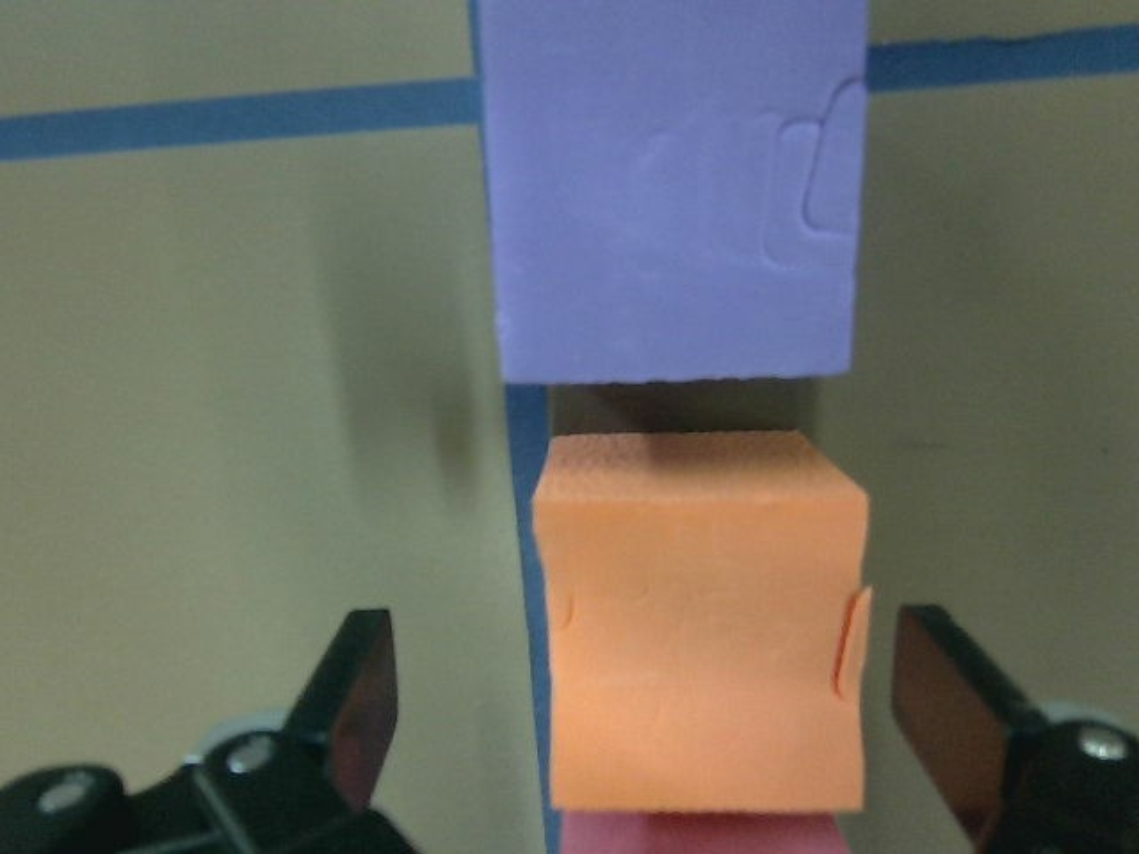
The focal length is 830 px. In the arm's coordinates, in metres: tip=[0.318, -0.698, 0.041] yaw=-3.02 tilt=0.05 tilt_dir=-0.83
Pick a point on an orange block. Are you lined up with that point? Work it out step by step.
Orange block: at (709, 604)
Where the gripper would land: (644, 626)
Gap right in the image ≈ 0.011 m
Gap up in the image ≈ 0.008 m
Image right, in the arm's axes = (cos(yaw), sin(yaw)) = (cos(-3.02), sin(-3.02)) = (-0.993, -0.121)
Image up, in the arm's axes = (-sin(yaw), cos(yaw)) = (0.121, -0.993)
Move = gap right × image right + gap up × image up = 0.011 × (-0.993, -0.121) + 0.008 × (0.121, -0.993) = (-0.010, -0.009) m
Target = tip + move = (0.318, -0.698) + (-0.010, -0.009) = (0.308, -0.707) m
Distance to move = √((-0.010)² + (-0.009)²) = 0.013 m
Lined up (within 0.02 m)? 0.013 < 0.02, so yes
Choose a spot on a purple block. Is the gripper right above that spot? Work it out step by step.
Purple block: at (673, 141)
Where the gripper would land: (644, 626)
Gap right in the image ≈ 0.004 m
Gap up in the image ≈ 0.086 m
Image right, in the arm's axes = (cos(yaw), sin(yaw)) = (cos(-3.02), sin(-3.02)) = (-0.993, -0.121)
Image up, in the arm's axes = (-sin(yaw), cos(yaw)) = (0.121, -0.993)
Move = gap right × image right + gap up × image up = 0.004 × (-0.993, -0.121) + 0.086 × (0.121, -0.993) = (0.006, -0.086) m
Target = tip + move = (0.318, -0.698) + (0.006, -0.086) = (0.324, -0.784) m
Distance to move = √(0.006² + (-0.086)²) = 0.086 m
Lined up (within 0.02 m)? 0.086 ≥ 0.02, so no
